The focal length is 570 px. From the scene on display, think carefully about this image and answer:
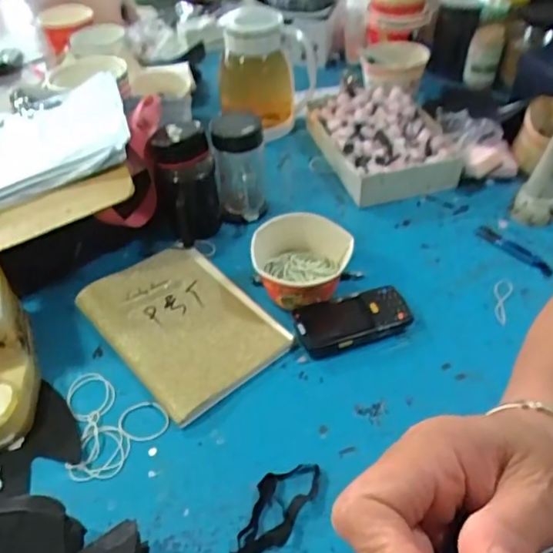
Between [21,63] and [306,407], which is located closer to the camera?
[306,407]

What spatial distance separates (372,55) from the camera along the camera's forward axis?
1172mm

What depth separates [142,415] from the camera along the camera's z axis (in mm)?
656

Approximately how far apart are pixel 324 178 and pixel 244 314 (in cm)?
36.1

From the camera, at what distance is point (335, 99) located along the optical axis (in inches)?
42.65

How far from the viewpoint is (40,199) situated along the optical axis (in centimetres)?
75.2

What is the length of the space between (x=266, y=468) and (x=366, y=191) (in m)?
0.485

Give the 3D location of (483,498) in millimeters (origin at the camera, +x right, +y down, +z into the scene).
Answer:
(70, 75, 192)

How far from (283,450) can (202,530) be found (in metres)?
0.117

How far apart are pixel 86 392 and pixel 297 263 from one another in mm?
317

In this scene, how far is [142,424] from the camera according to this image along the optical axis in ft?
2.127

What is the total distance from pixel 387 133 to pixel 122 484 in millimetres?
722

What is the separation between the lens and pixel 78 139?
93.3 centimetres

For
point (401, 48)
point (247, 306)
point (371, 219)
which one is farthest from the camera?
point (401, 48)

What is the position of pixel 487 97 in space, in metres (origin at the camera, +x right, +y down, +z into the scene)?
(0.445, -0.378, 1.205)

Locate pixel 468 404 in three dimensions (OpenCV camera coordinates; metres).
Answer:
(0.224, 0.149, 0.664)

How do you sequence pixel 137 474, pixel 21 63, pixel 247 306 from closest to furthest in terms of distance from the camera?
pixel 137 474 < pixel 247 306 < pixel 21 63

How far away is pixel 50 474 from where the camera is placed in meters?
0.616

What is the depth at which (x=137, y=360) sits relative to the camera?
27.39 inches

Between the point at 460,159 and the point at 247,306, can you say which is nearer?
the point at 247,306

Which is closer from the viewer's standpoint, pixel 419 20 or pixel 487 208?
pixel 487 208

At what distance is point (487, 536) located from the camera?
0.162 meters

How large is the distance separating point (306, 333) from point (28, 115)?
0.586 metres
